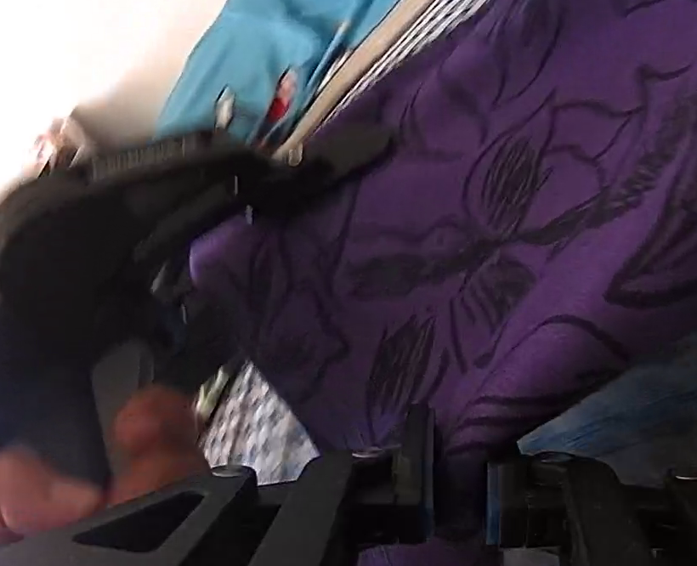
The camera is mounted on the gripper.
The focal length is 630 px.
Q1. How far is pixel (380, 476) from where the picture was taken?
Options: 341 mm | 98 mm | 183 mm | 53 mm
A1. 98 mm

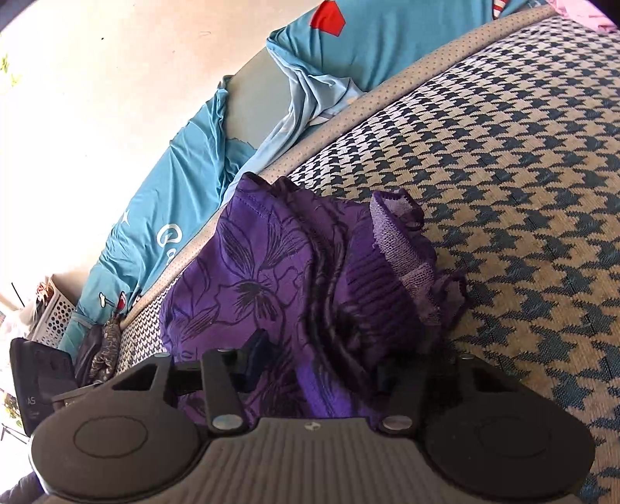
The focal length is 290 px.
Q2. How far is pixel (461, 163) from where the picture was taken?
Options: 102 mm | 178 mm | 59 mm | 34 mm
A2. 178 mm

